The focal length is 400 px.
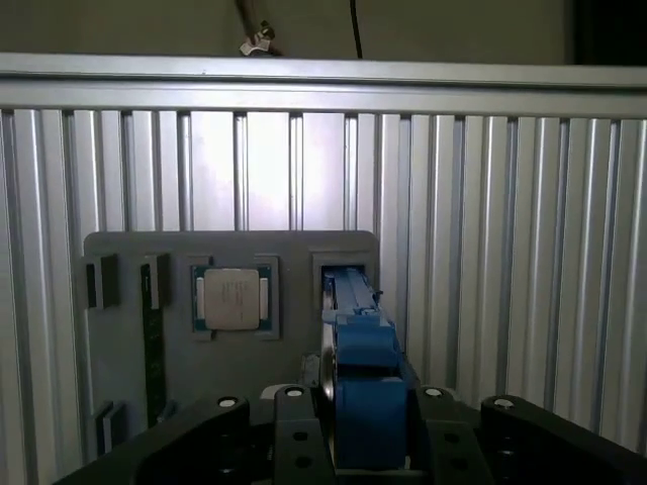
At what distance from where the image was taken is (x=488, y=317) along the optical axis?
30.3 cm

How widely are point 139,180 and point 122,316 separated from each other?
0.317 feet

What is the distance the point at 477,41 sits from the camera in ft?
2.62

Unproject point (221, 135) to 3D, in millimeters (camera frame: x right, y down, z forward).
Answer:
(-72, -78, 279)

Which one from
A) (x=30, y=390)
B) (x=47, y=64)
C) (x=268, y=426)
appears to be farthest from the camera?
(x=30, y=390)

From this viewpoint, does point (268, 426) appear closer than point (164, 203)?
Yes

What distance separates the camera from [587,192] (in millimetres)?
302

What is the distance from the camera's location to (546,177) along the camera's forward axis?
29.6cm

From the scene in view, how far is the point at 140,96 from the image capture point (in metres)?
0.27

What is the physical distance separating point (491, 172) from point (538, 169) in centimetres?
3.7

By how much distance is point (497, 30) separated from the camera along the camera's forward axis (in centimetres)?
79.5

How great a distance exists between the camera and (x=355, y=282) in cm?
21.0

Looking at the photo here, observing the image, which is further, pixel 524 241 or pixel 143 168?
pixel 524 241

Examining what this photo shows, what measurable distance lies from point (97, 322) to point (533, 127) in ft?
1.13

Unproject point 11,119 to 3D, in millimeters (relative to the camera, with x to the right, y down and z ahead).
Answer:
(-217, -89, 275)

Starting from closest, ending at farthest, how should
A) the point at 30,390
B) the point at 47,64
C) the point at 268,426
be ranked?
1. the point at 268,426
2. the point at 47,64
3. the point at 30,390

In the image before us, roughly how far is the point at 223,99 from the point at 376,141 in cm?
11.1

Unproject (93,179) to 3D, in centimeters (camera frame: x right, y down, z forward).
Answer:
(-16.2, -4.8, 27.8)

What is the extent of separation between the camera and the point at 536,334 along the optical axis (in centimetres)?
30.7

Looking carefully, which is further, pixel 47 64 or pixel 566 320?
pixel 566 320

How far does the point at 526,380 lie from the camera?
1.019 feet

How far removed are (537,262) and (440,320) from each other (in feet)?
0.28

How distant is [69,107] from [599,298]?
418 mm
